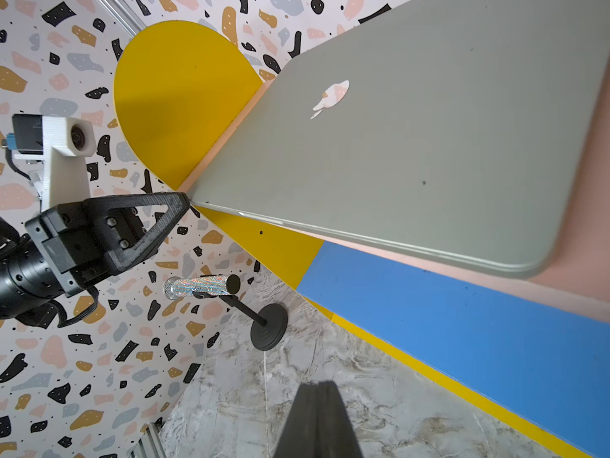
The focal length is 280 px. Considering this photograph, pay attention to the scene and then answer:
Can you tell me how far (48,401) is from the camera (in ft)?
2.161

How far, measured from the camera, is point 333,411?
77 mm

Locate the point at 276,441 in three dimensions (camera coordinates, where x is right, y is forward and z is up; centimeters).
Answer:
(-5.4, 54.2, -38.3)

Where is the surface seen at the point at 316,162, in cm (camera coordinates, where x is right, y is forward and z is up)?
(0.8, 17.8, 3.8)

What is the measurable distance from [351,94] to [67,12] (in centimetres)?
73.0

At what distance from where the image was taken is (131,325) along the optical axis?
29.38 inches

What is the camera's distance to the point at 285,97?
27.7 centimetres

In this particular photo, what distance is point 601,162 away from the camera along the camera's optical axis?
8.5 cm

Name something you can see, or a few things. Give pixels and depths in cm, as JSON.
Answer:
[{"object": "laptop lid", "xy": [444, 151], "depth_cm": 11.8}]

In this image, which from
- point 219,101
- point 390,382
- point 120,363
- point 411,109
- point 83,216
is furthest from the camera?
point 120,363

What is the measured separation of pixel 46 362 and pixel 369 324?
0.727 m

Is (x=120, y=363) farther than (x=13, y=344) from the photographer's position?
Yes

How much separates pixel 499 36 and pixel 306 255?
0.432 m

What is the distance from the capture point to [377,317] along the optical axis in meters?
0.400

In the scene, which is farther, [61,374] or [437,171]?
[61,374]

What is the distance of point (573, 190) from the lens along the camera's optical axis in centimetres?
8.3

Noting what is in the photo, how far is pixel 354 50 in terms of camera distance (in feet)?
0.785

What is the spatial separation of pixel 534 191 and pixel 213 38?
41.8 centimetres
